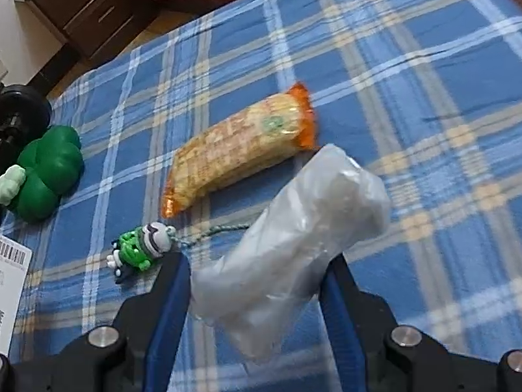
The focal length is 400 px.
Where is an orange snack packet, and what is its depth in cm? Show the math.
Pixel: (244, 145)
Edges: (166, 183), (314, 112)
Span in pixels = √((314 - 166)² + (183 - 112)²) = 164 px
True span ≈ 9.8 cm
Depth = focal length · true span / span in pixels = 400 · 9.8 / 164 = 23.9 cm
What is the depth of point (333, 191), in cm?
10.3
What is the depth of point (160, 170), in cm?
27.3
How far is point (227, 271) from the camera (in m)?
0.113
